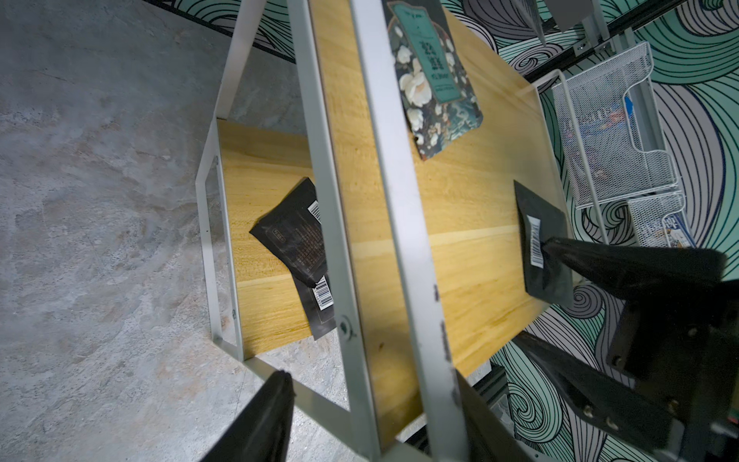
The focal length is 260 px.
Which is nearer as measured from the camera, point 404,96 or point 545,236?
point 404,96

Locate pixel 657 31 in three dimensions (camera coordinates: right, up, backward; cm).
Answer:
(60.7, 39.7, -53.7)

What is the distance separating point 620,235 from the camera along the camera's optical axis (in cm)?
59.2

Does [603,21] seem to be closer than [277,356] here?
No

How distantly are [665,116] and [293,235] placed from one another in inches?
30.77

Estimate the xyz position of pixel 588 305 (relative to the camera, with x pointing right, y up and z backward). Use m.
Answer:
(0.551, -0.162, -0.637)

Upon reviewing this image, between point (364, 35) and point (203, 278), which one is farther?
point (203, 278)

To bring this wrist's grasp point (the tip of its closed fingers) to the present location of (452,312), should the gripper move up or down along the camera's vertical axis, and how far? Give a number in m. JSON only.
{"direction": "up", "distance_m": 0.019}

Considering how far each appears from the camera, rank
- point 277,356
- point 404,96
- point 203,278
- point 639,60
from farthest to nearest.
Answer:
point 639,60 > point 277,356 > point 203,278 > point 404,96

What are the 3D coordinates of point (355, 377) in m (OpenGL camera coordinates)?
(-0.003, -0.042, -0.083)

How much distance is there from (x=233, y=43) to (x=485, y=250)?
0.656ft

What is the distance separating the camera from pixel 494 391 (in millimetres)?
727

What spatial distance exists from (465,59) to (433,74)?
6.7 cm

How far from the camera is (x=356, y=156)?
0.093 meters

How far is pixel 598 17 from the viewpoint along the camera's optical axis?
516 mm

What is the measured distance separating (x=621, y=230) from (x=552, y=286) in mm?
591

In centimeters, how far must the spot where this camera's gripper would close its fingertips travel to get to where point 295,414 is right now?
35.9

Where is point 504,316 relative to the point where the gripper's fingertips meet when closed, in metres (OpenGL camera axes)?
(0.077, 0.008, -0.048)

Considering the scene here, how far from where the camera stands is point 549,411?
706 millimetres

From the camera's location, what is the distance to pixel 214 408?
0.324m

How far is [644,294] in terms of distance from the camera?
0.192 metres

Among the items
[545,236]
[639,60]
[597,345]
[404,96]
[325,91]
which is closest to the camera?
[325,91]

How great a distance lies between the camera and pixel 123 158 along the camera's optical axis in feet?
1.026

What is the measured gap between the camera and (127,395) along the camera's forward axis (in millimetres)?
279

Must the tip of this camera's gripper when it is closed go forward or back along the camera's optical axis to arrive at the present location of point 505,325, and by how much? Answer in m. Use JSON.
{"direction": "forward", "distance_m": 0.048}

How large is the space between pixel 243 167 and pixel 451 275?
0.208m

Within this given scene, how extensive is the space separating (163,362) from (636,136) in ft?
2.874
